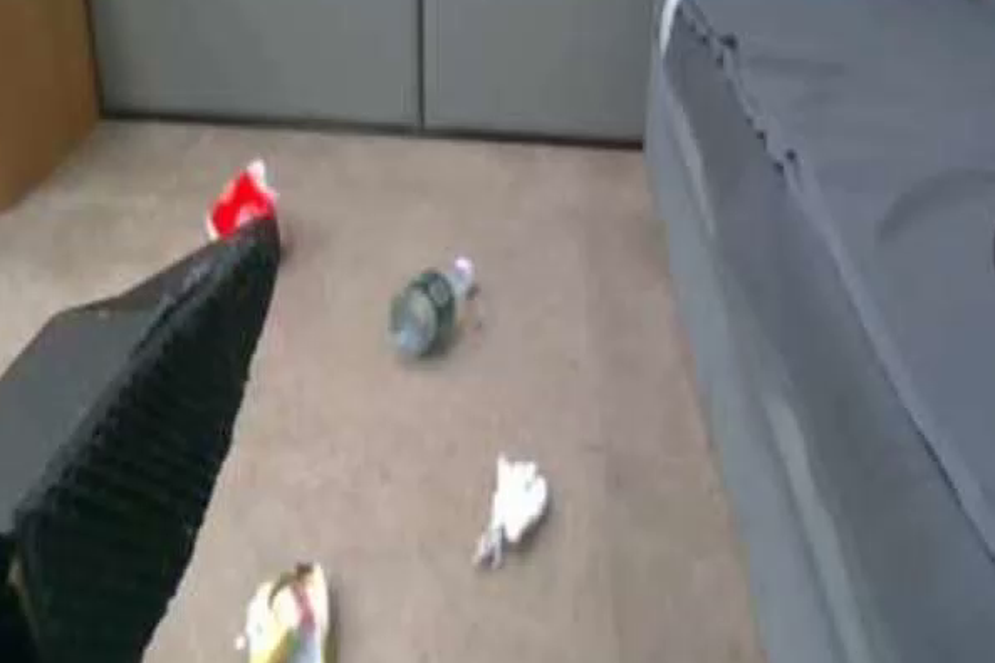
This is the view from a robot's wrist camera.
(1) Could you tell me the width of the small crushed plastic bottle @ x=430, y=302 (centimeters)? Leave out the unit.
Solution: 7.4
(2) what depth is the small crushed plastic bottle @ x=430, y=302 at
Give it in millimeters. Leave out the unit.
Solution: 960
